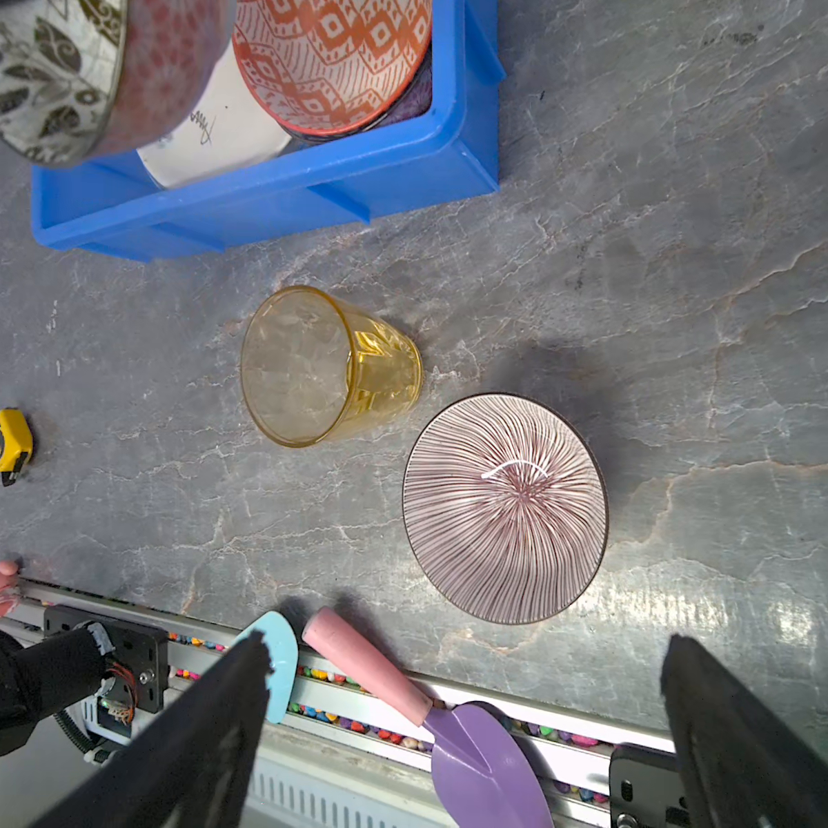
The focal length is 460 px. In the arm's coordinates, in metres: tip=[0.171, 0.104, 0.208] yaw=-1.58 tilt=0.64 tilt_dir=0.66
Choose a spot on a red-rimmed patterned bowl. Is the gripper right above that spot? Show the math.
Red-rimmed patterned bowl: at (330, 58)
Spot straight below the gripper: (591, 510)
Error right in the picture: about -0.151 m
Error up in the picture: about 0.253 m
Picture right, in the arm's axes = (cos(yaw), sin(yaw)) = (cos(-1.58), sin(-1.58)) = (-0.009, -1.000)
Picture up, in the arm's axes = (-sin(yaw), cos(yaw)) = (1.000, -0.009)
Move = error right * picture right + error up * picture up = -0.151 * (-0.009, -1.000) + 0.253 * (1.000, -0.009) = (0.254, 0.149) m
New position = tip + move = (0.171, 0.104) + (0.254, 0.149) = (0.425, 0.253) m
Distance to move = sqrt(0.254^2 + 0.149^2) = 0.294 m
Lined up (within 0.02 m)? 0.294 >= 0.02, so no
